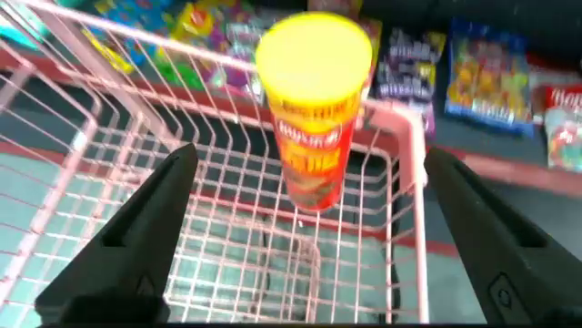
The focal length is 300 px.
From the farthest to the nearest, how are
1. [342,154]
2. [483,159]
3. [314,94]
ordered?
[483,159], [342,154], [314,94]

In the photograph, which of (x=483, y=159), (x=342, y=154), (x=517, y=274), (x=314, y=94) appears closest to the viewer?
(x=517, y=274)

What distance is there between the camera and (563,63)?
60.9 cm

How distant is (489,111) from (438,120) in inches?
3.30

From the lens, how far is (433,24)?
617mm

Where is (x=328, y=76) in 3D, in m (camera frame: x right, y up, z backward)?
(0.021, 0.055, -0.174)

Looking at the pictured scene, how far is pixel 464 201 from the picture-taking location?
100mm

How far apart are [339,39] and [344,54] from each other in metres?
0.012

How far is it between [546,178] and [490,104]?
0.543 feet

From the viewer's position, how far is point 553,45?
0.617m

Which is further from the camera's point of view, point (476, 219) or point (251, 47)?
point (251, 47)

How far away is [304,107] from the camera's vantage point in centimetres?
17.3

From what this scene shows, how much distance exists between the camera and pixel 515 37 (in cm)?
59.5

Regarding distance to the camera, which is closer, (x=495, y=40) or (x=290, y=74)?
(x=290, y=74)

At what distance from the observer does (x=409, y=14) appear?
61.0 centimetres

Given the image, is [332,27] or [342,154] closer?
[332,27]

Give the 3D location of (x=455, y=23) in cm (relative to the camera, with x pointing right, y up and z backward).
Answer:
(32.8, 29.8, -59.6)

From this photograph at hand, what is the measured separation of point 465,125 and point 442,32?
229 mm

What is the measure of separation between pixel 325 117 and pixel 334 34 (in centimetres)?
5.4

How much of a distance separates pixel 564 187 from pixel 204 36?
711 mm

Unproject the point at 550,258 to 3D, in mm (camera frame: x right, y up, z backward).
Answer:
(65, -22, -75)

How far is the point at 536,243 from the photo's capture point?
0.266 feet

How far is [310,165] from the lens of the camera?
237mm
